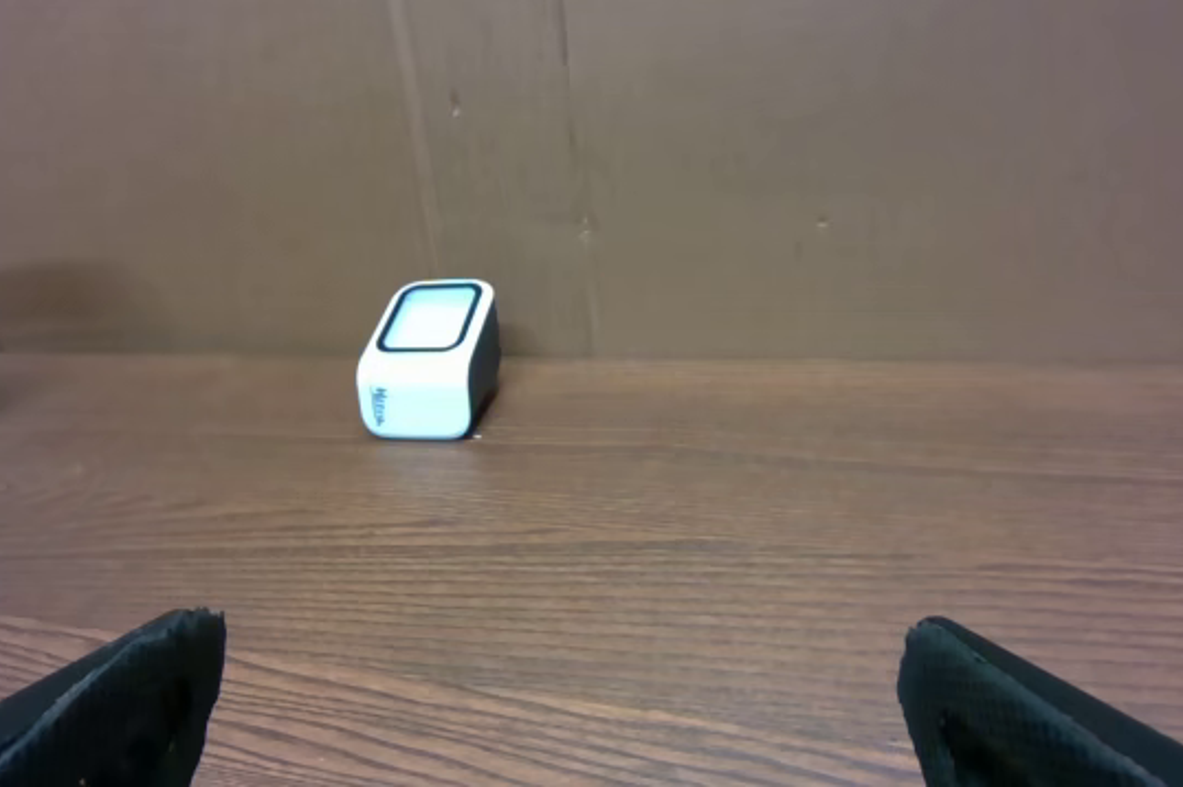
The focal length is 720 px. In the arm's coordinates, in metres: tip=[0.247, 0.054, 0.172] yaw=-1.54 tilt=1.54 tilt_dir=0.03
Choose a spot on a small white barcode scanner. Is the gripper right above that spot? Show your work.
Small white barcode scanner: pixel (429, 361)
Spot straight below the gripper: below the picture
Error right in the picture ≈ -0.112 m
Error up in the picture ≈ 0.407 m
Picture right, in the arm's axes = (cos(yaw), sin(yaw)) = (cos(-1.54), sin(-1.54)) = (0.031, -1.000)
Picture up, in the arm's axes = (-sin(yaw), cos(yaw)) = (1.000, 0.031)
Move = error right × picture right + error up × picture up = -0.112 × (0.031, -1.000) + 0.407 × (1.000, 0.031) = (0.404, 0.125) m
Goal = tip + move = (0.247, 0.054) + (0.404, 0.125) = (0.651, 0.179) m
Length of the move = √(0.404² + 0.125²) = 0.423 m
Lined up (within 0.02 m)? 0.423 ≥ 0.02, so no
